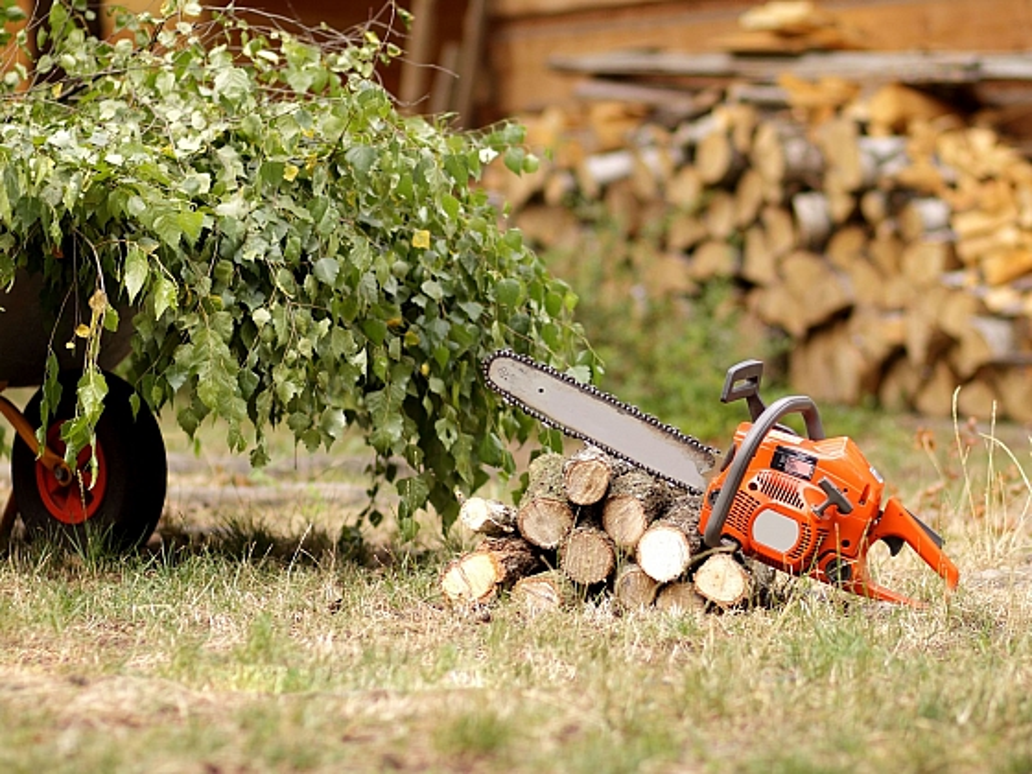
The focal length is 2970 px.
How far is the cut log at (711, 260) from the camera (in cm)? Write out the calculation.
Edges: (689, 261), (740, 261)
True size ≈ 28.9 cm
Size in pixels = 740 - 689 = 51 px
Depth = focal length × true size / size in pixels = 2970 × 28.9 / 51 = 1683.0 cm
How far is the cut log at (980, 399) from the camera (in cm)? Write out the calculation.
Edges: (957, 406), (1001, 406)
True size ≈ 22.6 cm
Size in pixels = 1001 - 957 = 44 px
Depth = focal length × true size / size in pixels = 2970 × 22.6 / 44 = 1525.5 cm
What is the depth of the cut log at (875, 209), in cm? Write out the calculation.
Edges: (873, 189), (873, 224)
True size ≈ 17.7 cm
Size in pixels = 224 - 189 = 35 px
Depth = focal length × true size / size in pixels = 2970 × 17.7 / 35 = 1502.0 cm
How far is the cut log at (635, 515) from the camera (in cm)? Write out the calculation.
Edges: (663, 481), (614, 544)
True size ≈ 19.8 cm
Size in pixels = √((663 - 614)² + (544 - 481)²) = 80 px
Depth = focal length × true size / size in pixels = 2970 × 19.8 / 80 = 735.1 cm
